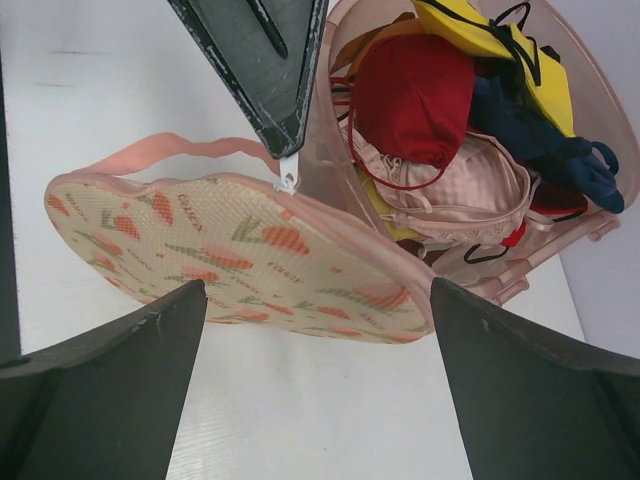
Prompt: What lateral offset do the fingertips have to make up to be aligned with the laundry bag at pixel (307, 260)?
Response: left: 0.5 cm

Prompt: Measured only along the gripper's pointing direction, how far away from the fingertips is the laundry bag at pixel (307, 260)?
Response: 2.8 cm

